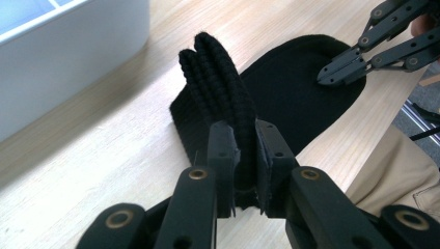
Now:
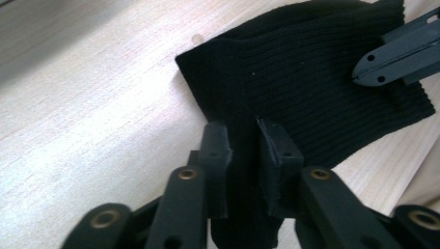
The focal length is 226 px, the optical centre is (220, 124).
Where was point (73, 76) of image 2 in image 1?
[147, 104]
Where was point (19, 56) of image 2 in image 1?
[120, 95]
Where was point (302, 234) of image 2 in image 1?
on the gripper
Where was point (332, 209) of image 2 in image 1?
on the gripper
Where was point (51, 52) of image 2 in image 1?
[136, 92]
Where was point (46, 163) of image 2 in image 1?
[135, 153]
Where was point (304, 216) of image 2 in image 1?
on the gripper
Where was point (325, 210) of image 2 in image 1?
on the gripper
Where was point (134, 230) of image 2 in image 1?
on the gripper
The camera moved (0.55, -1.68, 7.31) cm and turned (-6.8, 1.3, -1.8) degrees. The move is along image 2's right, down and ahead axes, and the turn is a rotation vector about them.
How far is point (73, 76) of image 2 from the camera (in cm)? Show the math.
In image 1: (147, 104)
Lens distortion: small
Corrected for the turn = (147, 104) rotated by (6.8, -1.3, 1.8) degrees = (141, 74)
Parallax in x = 141 - 73 = 68 px
Pixels from centre = 141 - 220 = -79 px
Depth = (focal length · move right - pixels from centre · move ahead) / parallax = (226 · 0.55 - (-79) · 7.31) / 68 = (124.3 - (-577.49)) / 68 = 701.79 / 68 = 10.3 cm
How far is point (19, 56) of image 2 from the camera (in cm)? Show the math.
In image 1: (120, 95)
Lens distortion: small
Corrected for the turn = (120, 95) rotated by (6.8, -1.3, 1.8) degrees = (113, 63)
Parallax in x = 113 - 19 = 94 px
Pixels from centre = 113 - 220 = -107 px
Depth = (focal length · move right - pixels from centre · move ahead) / parallax = (226 · 0.55 - (-107) · 7.31) / 94 = (124.3 - (-782.17)) / 94 = 906.47 / 94 = 9.6 cm
